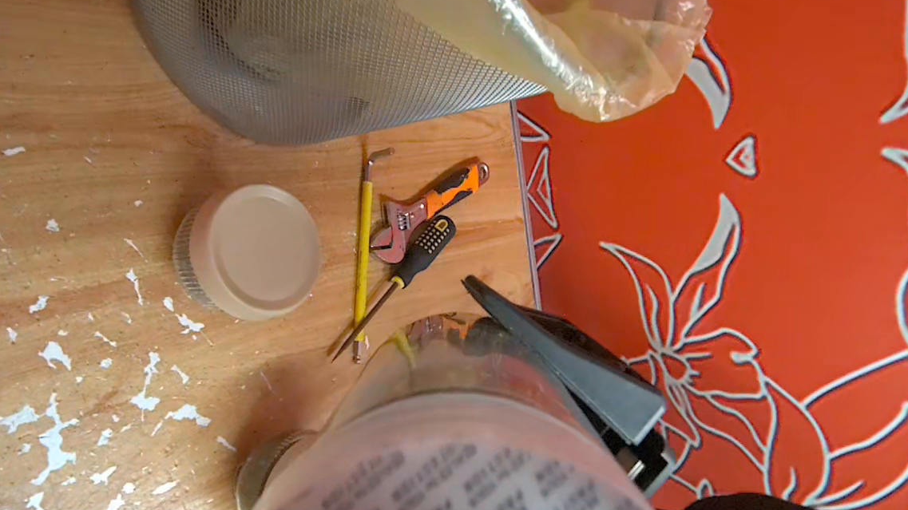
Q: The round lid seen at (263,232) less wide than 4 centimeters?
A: No
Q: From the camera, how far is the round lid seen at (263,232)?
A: Approx. 34.4 centimeters
